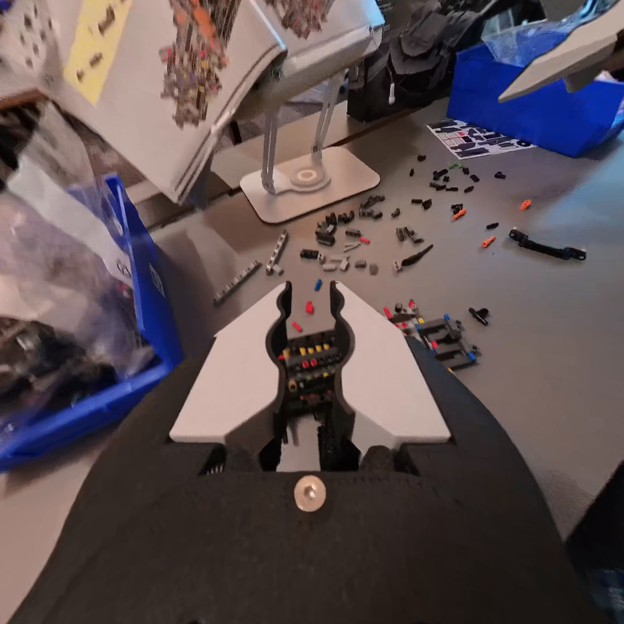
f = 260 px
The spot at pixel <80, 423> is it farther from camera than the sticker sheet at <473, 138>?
no
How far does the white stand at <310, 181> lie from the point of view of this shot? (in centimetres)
46.1 centimetres
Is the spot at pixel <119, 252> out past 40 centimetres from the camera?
no
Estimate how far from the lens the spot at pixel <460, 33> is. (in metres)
0.543 metres
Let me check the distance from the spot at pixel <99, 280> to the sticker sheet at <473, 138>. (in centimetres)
66.0 centimetres
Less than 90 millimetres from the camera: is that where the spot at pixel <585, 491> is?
no
